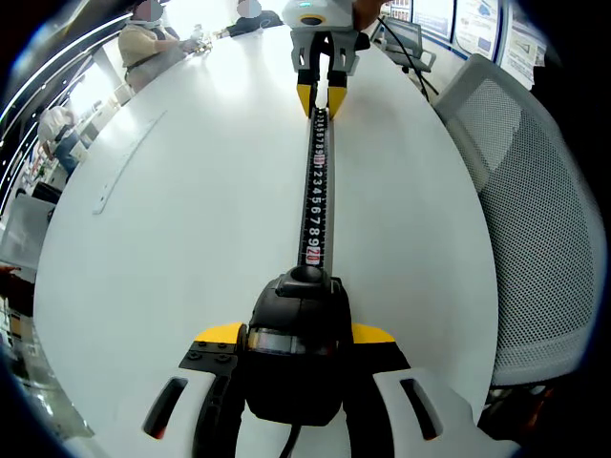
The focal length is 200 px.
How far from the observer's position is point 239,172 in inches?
8.79

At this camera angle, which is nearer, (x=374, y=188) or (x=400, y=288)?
(x=400, y=288)

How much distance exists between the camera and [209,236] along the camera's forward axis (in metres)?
0.191

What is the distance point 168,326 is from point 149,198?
0.604 ft

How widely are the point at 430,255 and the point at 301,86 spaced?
24.8cm

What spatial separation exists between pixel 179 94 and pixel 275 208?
1.672ft

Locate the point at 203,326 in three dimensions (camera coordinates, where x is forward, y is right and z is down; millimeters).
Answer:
(153, -87, 82)

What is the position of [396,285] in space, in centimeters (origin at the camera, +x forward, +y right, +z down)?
(15.4, 8.1, 4.2)

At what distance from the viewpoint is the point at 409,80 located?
0.324 m

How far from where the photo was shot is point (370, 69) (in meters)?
0.352

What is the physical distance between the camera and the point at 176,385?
0.050 m

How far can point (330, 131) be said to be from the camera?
0.759 feet

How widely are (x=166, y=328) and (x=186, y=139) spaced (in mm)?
287

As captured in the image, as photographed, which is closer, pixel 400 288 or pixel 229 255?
pixel 400 288

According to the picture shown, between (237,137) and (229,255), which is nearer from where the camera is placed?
(229,255)

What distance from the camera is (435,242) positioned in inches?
6.52

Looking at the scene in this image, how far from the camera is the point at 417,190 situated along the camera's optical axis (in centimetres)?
19.2
